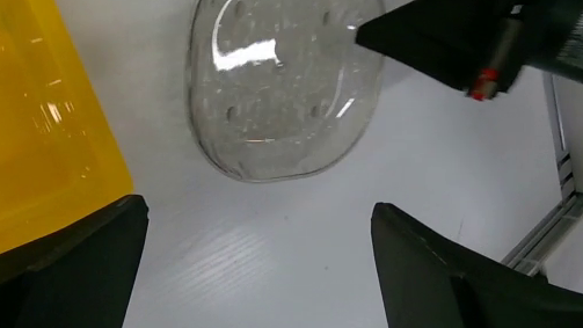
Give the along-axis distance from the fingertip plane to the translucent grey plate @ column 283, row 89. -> 12.6 cm
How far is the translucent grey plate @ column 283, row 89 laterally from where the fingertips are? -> right by 1.0 cm
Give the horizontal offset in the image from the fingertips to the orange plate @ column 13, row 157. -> left by 13.6 cm
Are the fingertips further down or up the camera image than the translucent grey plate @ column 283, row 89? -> down
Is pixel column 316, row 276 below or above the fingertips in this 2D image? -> below
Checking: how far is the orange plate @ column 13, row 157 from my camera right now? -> 24.5 cm
